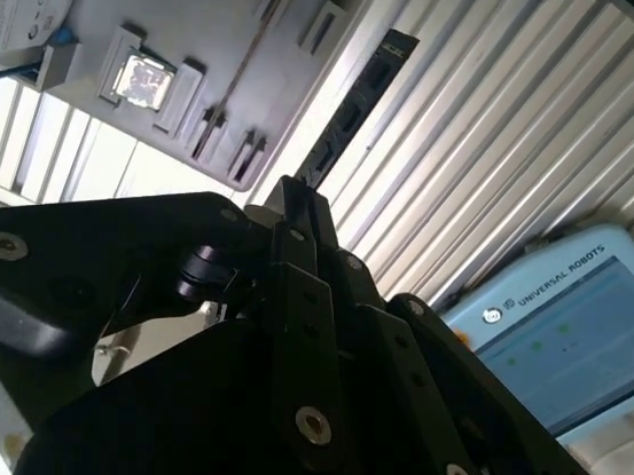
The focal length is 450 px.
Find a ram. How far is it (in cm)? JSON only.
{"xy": [358, 102], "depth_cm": 14.4}
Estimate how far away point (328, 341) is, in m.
0.08
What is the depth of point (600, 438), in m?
0.67
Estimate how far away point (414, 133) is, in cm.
35.3
